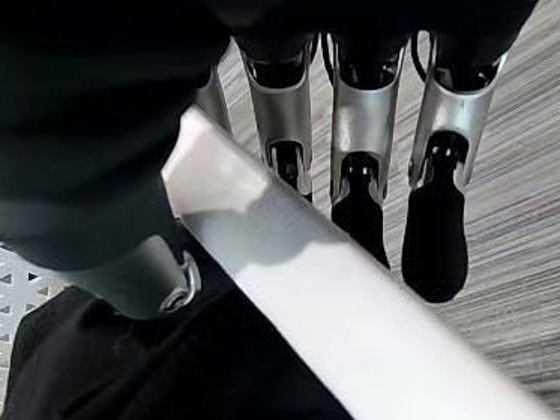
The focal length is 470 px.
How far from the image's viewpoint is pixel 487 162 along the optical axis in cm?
81.9

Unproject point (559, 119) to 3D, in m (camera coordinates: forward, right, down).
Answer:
(0.748, 0.446, -0.145)

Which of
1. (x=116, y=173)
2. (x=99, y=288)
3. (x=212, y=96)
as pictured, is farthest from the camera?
(x=212, y=96)

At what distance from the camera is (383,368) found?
8.7 centimetres

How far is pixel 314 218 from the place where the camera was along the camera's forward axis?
0.110m

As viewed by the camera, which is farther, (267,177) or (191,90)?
(267,177)

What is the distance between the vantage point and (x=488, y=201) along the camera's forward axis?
78.6 cm

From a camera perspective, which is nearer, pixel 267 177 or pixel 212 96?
pixel 267 177

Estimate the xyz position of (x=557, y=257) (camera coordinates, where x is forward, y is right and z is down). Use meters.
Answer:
(0.670, 0.414, 0.069)

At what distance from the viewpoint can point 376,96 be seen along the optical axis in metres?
0.139

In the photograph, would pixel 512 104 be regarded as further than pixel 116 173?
Yes

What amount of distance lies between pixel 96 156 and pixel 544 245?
29.75 inches

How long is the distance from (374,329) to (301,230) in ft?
0.096

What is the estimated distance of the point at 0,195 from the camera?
0.069 m

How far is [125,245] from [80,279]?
14 millimetres

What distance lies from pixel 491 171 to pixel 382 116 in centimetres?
74.1

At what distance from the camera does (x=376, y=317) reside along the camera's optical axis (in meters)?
0.092

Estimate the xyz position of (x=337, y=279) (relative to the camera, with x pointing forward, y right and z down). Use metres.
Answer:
(0.099, 0.012, 0.015)

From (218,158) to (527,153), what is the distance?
771 mm

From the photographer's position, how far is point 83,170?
0.072 m

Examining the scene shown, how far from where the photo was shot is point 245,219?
11.7 cm

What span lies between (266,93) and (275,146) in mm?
21

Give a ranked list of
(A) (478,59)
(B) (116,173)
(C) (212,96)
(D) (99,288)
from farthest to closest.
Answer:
(C) (212,96) > (A) (478,59) > (D) (99,288) > (B) (116,173)
